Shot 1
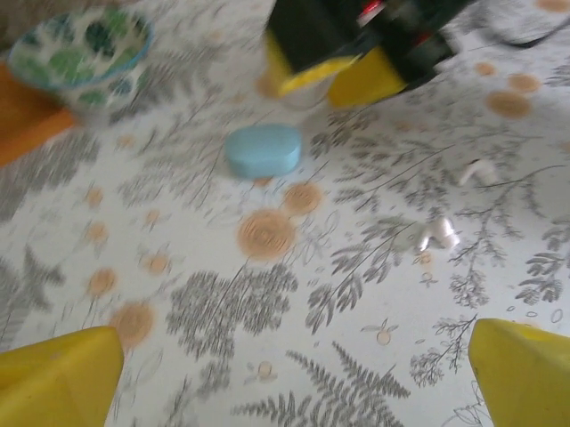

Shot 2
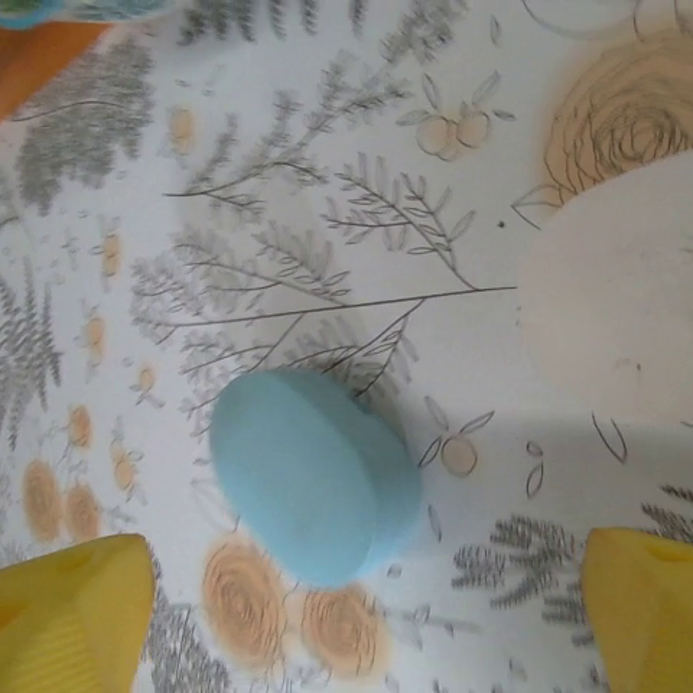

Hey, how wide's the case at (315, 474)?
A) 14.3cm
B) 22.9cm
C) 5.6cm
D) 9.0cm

C)

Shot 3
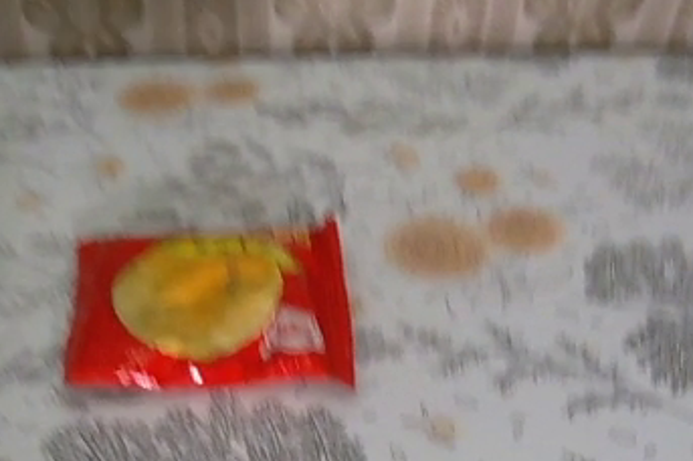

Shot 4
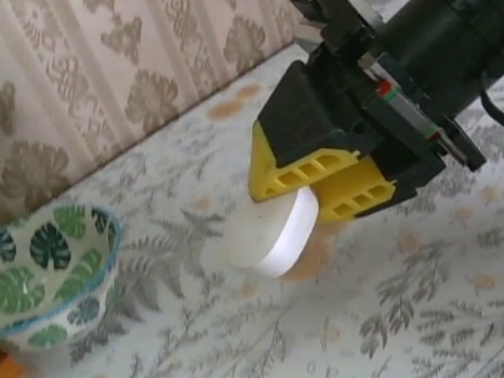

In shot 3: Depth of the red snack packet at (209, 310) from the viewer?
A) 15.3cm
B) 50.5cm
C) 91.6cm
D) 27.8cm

D)

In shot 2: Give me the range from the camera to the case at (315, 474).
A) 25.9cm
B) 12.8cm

B)

